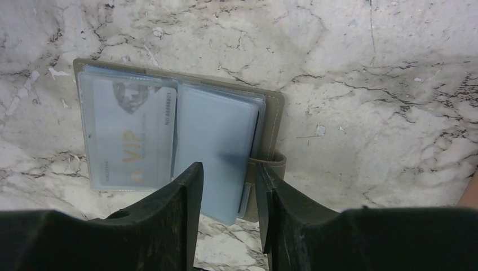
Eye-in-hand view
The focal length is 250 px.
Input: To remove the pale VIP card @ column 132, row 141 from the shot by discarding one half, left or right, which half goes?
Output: left
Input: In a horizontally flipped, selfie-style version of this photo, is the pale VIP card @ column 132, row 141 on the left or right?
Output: right
